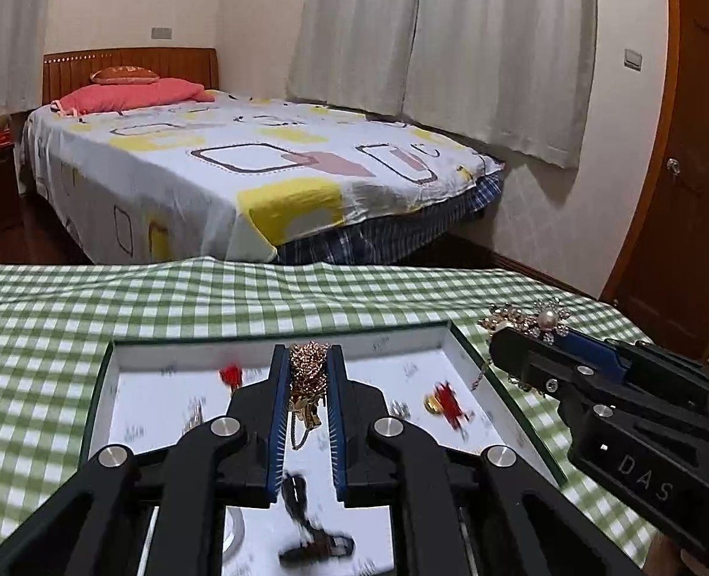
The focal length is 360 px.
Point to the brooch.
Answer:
(530, 321)

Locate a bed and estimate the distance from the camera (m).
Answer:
(250,170), 0.607 m

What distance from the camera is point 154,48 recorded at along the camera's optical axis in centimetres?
181.1

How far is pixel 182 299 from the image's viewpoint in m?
0.374

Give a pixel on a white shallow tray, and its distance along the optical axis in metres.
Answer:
(167, 359), 0.281 metres

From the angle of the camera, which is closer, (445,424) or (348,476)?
(348,476)

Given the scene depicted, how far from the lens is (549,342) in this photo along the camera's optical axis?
0.144m

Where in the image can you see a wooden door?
(705,123)

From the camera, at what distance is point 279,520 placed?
0.201 meters

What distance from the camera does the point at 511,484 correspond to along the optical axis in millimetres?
61

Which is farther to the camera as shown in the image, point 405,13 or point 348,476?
point 405,13

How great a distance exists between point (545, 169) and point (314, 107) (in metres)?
1.265

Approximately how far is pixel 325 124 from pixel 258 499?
55.74 inches

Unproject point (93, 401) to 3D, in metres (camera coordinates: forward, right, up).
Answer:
(0.203, -0.183, -0.086)

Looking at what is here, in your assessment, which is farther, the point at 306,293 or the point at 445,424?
the point at 306,293

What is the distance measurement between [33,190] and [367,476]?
2.564 meters

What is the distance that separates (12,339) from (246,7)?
2708mm

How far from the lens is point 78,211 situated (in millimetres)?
892

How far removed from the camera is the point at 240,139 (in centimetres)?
82.7

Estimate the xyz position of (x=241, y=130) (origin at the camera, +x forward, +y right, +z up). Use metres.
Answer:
(0.955, -0.320, 0.460)

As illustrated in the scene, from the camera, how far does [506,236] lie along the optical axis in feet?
5.488
